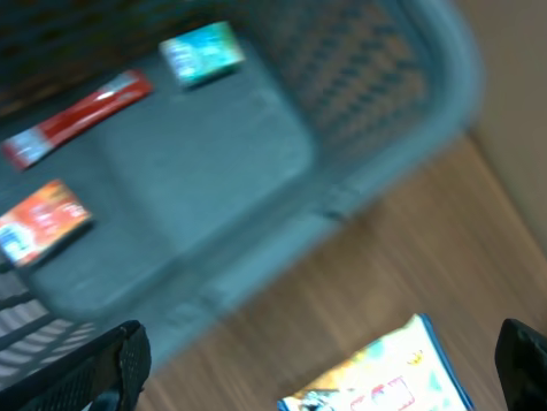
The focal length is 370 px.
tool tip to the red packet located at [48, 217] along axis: 25.8 cm
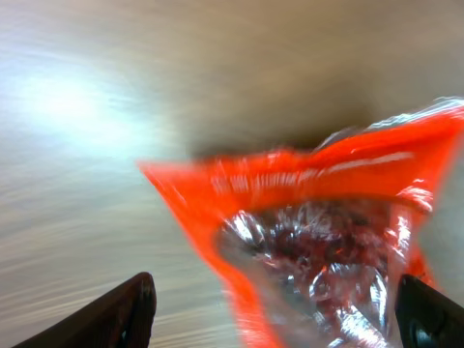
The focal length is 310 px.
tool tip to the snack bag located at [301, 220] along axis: 3.6 cm
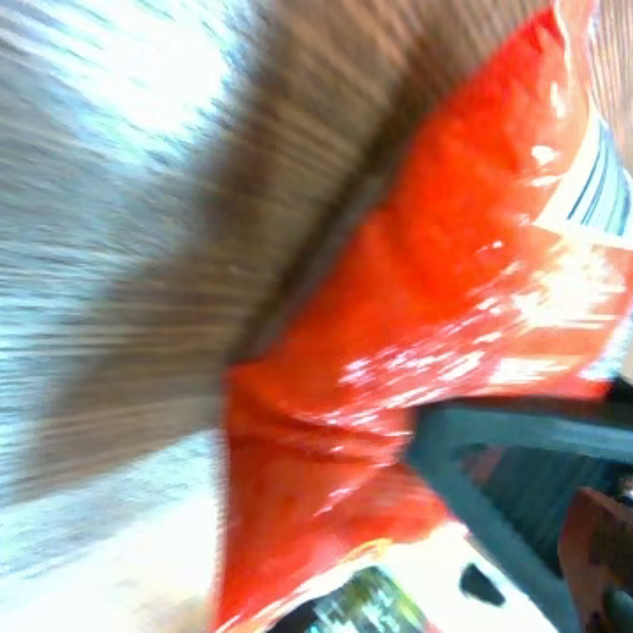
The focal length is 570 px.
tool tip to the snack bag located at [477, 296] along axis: 2.5 cm
